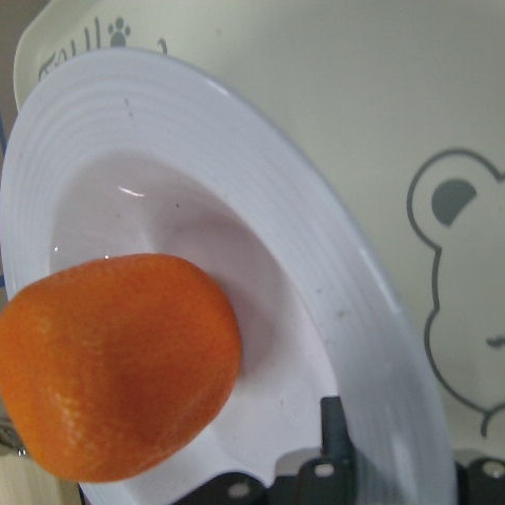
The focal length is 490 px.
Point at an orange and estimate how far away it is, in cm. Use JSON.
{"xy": [118, 349], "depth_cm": 13.4}
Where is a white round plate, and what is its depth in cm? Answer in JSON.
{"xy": [137, 155], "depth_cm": 14.6}
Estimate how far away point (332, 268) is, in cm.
11.2
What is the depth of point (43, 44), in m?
0.312
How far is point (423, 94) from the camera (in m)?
0.172
